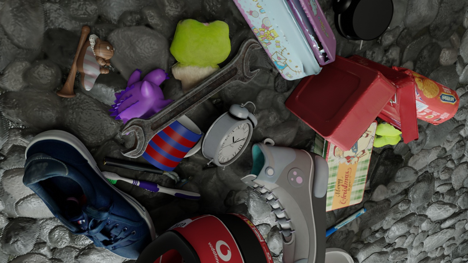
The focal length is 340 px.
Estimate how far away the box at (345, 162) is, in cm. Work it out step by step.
Edge pixels: (375, 121), (326, 210)
Actual size across the line of sight ≈ 20.9 cm
Size in pixels = √((375 − 326)² + (210 − 121)²) = 102 px
Depth = focal length × actual size ÷ size in pixels = 340 × 20.9 ÷ 102 = 69.7 cm
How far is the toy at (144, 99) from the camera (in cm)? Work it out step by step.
Edge pixels: (113, 101), (172, 101)
Actual size across the line of sight ≈ 8.5 cm
Size in pixels = 172 − 113 = 59 px
Depth = focal length × actual size ÷ size in pixels = 340 × 8.5 ÷ 59 = 49.0 cm
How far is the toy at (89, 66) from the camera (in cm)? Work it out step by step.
Edge pixels: (89, 26), (61, 96)
Actual size across the line of sight ≈ 10.4 cm
Size in pixels = √((89 − 61)² + (96 − 26)²) = 75 px
Depth = focal length × actual size ÷ size in pixels = 340 × 10.4 ÷ 75 = 47.1 cm
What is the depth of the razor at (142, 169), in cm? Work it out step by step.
Edge pixels: (104, 158), (187, 182)
Actual size across the line of sight ≈ 14.7 cm
Size in pixels = √((187 − 104)² + (182 − 158)²) = 86 px
Depth = focal length × actual size ÷ size in pixels = 340 × 14.7 ÷ 86 = 58.1 cm
